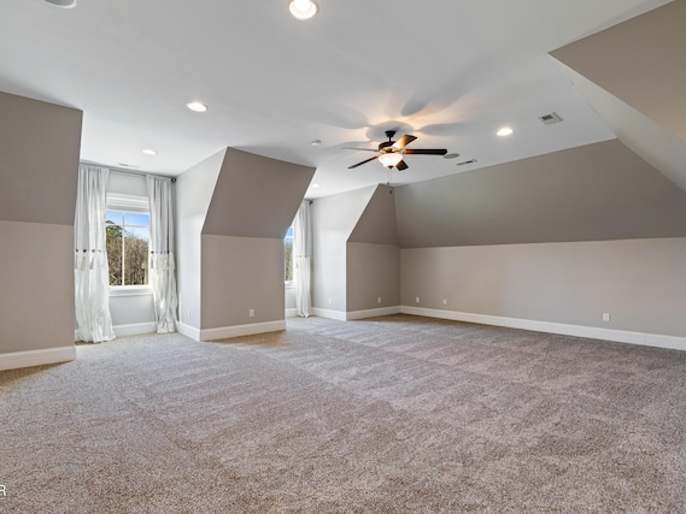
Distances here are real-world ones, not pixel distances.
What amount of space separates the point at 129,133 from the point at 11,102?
1112 mm

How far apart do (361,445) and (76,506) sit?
5.59 ft

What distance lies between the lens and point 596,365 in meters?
4.49

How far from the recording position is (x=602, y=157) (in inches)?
195

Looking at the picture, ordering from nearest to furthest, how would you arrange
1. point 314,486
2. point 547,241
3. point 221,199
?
point 314,486 → point 221,199 → point 547,241

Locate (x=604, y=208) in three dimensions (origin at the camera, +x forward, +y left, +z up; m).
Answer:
(5.63, -4.20, 0.78)

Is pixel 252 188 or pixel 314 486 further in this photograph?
pixel 252 188

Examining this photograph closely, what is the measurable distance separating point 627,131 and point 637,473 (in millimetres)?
3152

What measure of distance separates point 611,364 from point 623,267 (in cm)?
215

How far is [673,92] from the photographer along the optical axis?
2449 mm

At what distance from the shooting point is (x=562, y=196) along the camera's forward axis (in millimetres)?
5809

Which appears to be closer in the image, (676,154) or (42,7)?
(42,7)

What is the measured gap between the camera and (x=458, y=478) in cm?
214

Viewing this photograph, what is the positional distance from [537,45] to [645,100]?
0.87 metres

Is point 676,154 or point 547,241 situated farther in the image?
point 547,241

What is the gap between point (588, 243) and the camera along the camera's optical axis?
620cm

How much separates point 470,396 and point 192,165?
214 inches

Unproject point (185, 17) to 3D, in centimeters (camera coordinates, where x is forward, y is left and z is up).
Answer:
(236, 109, 165)

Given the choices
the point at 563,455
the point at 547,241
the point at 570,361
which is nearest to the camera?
the point at 563,455

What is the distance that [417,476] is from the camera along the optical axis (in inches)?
85.0

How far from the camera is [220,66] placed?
296 centimetres

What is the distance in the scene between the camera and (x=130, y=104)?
361cm

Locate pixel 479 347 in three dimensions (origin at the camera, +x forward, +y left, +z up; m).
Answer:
(5.43, -2.12, -1.41)
